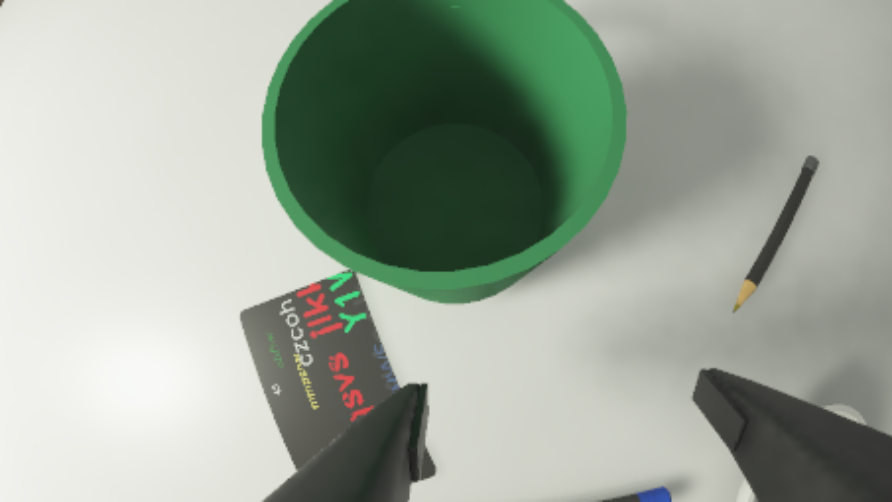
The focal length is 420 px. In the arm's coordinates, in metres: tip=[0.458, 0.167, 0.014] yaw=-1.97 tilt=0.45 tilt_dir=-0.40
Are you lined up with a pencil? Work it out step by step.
Pencil: at (778, 231)
Going straight down, the gripper lands at: (543, 375)
Gap right in the picture ≈ 0.109 m
Gap up in the picture ≈ 0.053 m
Picture right, in the arm's axes = (cos(yaw), sin(yaw)) = (cos(-1.97), sin(-1.97)) = (-0.389, -0.921)
Picture up, in the arm's axes = (-sin(yaw), cos(yaw)) = (0.921, -0.389)
Move = gap right * picture right + gap up * picture up = 0.109 * (-0.389, -0.921) + 0.053 * (0.921, -0.389) = (0.006, -0.121) m
Goal = tip + move = (0.458, 0.167) + (0.006, -0.121) = (0.464, 0.046) m
Length of the move = sqrt(0.006^2 + (-0.121)^2) = 0.121 m
Lined up (within 0.02 m)? 0.121 >= 0.02, so no
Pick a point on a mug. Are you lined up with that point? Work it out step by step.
Mug: at (444, 128)
Going straight down, the gripper lands at: (543, 375)
Gap right in the picture ≈ -0.039 m
Gap up in the picture ≈ 0.095 m
Picture right, in the arm's axes = (cos(yaw), sin(yaw)) = (cos(-1.97), sin(-1.97)) = (-0.389, -0.921)
Picture up, in the arm's axes = (-sin(yaw), cos(yaw)) = (0.921, -0.389)
Move = gap right * picture right + gap up * picture up = -0.039 * (-0.389, -0.921) + 0.095 * (0.921, -0.389) = (0.103, -0.001) m
Goal = tip + move = (0.458, 0.167) + (0.103, -0.001) = (0.561, 0.166) m
Length of the move = sqrt(0.103^2 + (-0.001)^2) = 0.103 m
Lined up (within 0.02 m)? 0.103 >= 0.02, so no
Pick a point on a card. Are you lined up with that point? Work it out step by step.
Card: at (319, 363)
Going straight down, the gripper lands at: (543, 375)
Gap right in the picture ≈ -0.084 m
Gap up in the picture ≈ 0.001 m
Picture right, in the arm's axes = (cos(yaw), sin(yaw)) = (cos(-1.97), sin(-1.97)) = (-0.389, -0.921)
Picture up, in the arm's axes = (-sin(yaw), cos(yaw)) = (0.921, -0.389)
Move = gap right * picture right + gap up * picture up = -0.084 * (-0.389, -0.921) + 0.001 * (0.921, -0.389) = (0.034, 0.077) m
Goal = tip + move = (0.458, 0.167) + (0.034, 0.077) = (0.492, 0.244) m
Length of the move = sqrt(0.034^2 + 0.077^2) = 0.084 m
Lined up (within 0.02 m)? 0.084 >= 0.02, so no
